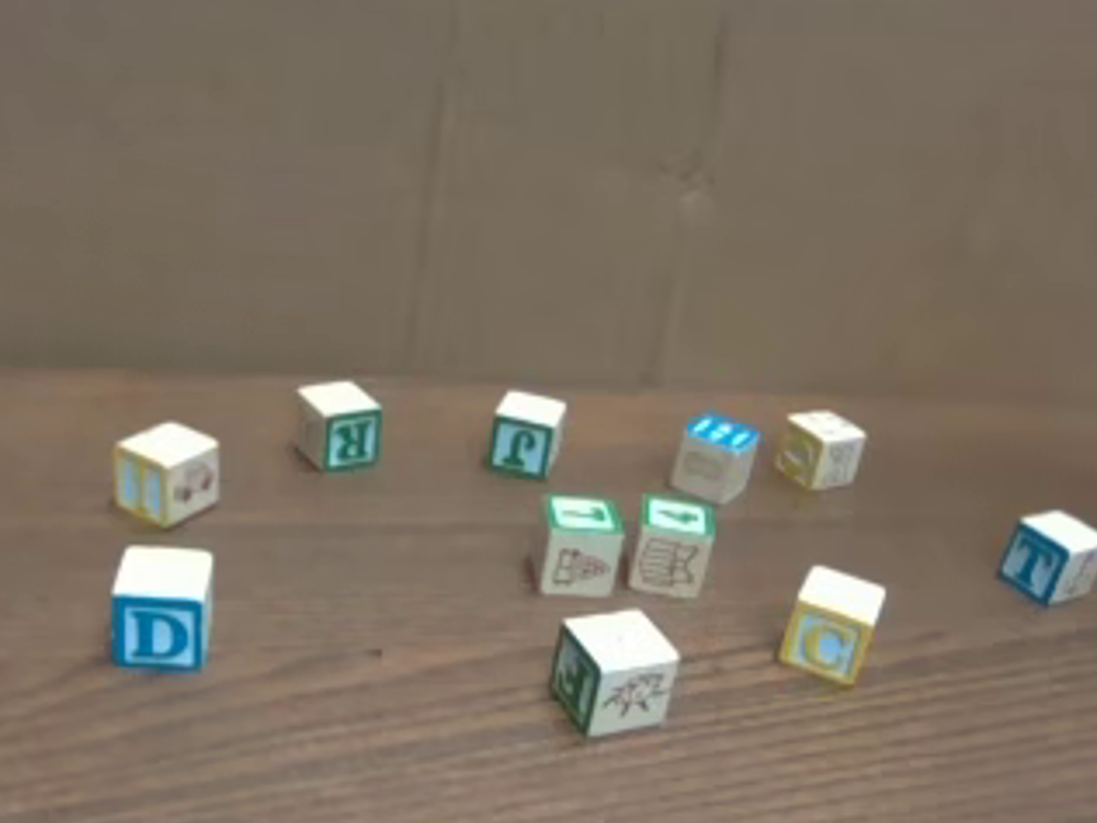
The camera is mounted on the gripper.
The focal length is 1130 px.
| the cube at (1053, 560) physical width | 4 cm. |
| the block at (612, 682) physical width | 4 cm. |
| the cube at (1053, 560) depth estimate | 50 cm. |
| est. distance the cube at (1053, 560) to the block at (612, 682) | 25 cm. |
